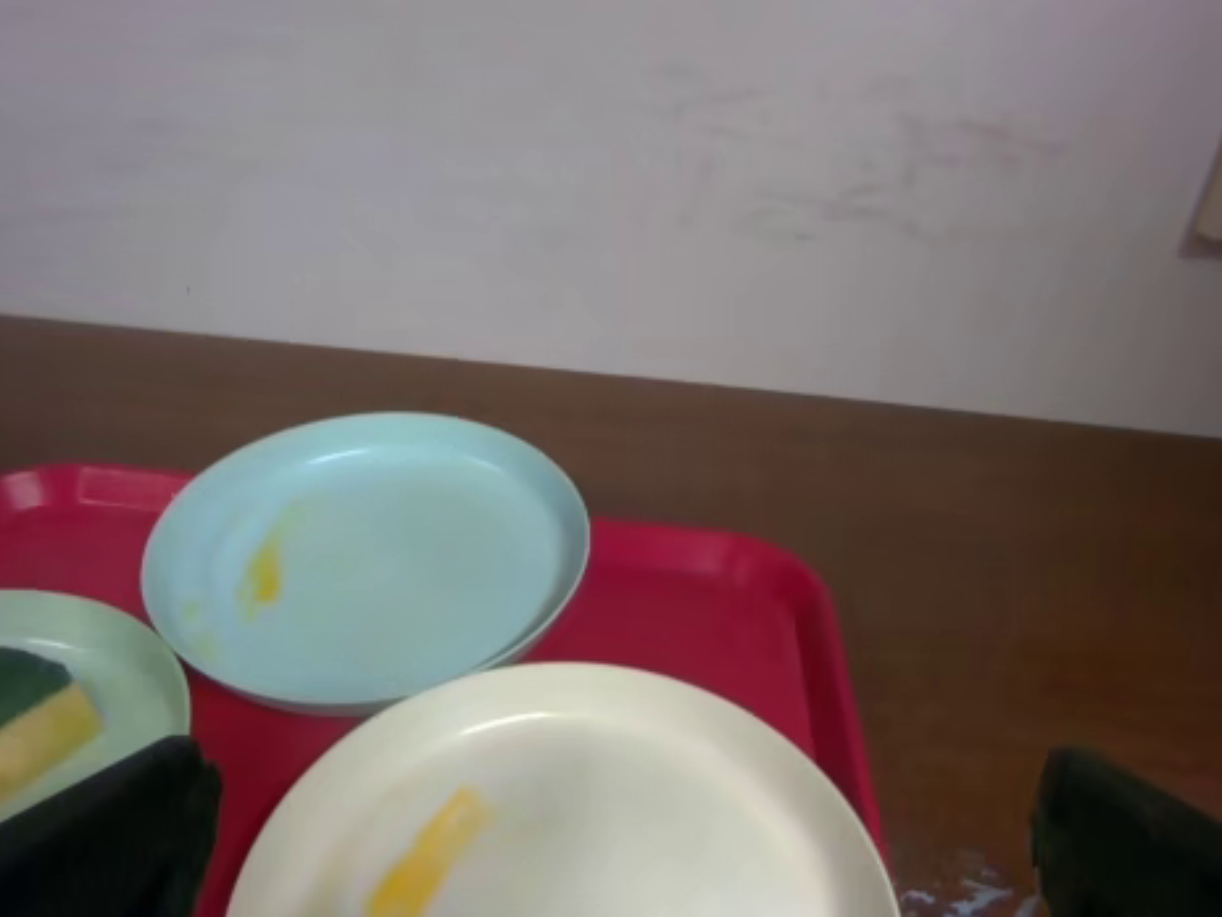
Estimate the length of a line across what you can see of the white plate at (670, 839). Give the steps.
Real span ≈ 17.7 cm
Edges: (280, 806), (849, 806)
Span in pixels = 849 - 280 = 569 px
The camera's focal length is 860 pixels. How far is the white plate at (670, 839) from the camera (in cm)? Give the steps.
Depth = focal length · real span / span in pixels = 860 · 17.7 / 569 = 26.8 cm
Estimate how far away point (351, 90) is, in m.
0.543
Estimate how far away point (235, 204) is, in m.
0.585
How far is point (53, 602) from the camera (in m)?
0.335
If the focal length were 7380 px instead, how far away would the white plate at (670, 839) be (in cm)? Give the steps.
Depth = focal length · real span / span in pixels = 7380 · 17.7 / 569 = 229.6 cm
